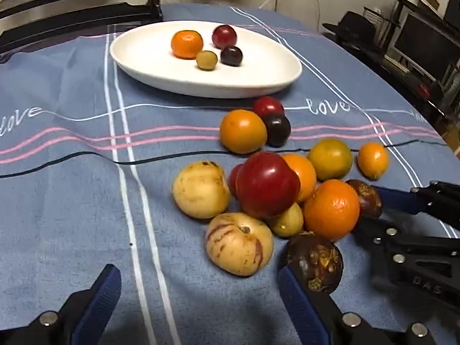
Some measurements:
In a vertically flipped version of this photo, is the dark mangosteen on the left or right?
[a] left
[b] right
Answer: b
Seen from the camera, is the motion right or left when the hand shifts sideways from where the red apple is to where the dark mangosteen is?
[a] left
[b] right
Answer: b
Which way should the gripper drift, left or right, to steer clear of the black stand @ (65, 17)?
[a] left
[b] right
Answer: b
With 12 o'clock as straight ahead, which is closer to the direction of the black stand @ (65, 17) for a viewer in front of the camera looking back at it: 3 o'clock or 9 o'clock?
[a] 3 o'clock
[b] 9 o'clock
Answer: a
